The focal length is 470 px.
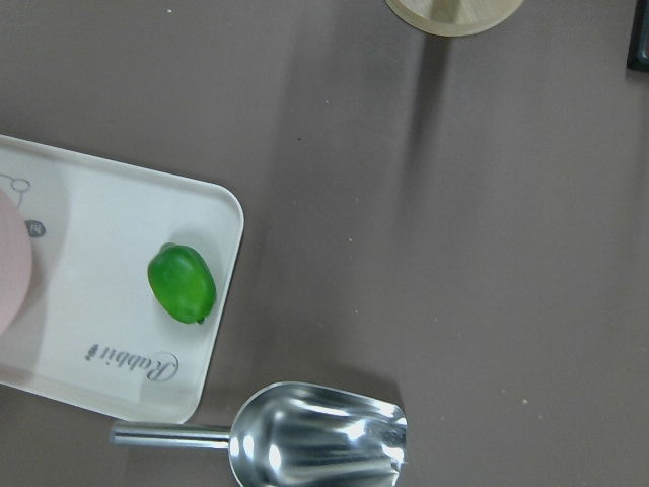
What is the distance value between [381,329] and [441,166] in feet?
0.51

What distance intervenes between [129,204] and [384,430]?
0.31 metres

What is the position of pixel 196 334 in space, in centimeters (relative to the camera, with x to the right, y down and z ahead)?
(-11.7, 8.4, 42.5)

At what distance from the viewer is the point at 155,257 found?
0.40 metres

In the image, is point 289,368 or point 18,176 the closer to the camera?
point 289,368

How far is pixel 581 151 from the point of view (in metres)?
0.42

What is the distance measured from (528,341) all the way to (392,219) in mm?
157

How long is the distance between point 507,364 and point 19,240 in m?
0.42

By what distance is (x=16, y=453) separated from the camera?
0.43 meters

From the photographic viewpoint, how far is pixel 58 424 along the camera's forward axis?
1.404ft

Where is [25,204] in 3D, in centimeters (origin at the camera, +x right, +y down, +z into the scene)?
(-28.8, -3.6, 44.9)

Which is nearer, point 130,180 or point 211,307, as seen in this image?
point 211,307

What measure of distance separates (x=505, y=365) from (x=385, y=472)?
5.34 inches

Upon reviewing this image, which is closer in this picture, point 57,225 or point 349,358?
point 349,358

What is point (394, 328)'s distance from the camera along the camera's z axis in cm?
41.3

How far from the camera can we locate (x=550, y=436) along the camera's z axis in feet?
1.29

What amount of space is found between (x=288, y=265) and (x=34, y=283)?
9.49 inches

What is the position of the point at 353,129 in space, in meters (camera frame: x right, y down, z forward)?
(0.026, -0.104, 0.434)

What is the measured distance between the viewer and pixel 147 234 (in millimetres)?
437

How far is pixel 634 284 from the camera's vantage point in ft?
1.32

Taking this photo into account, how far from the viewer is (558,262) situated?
1.339 ft
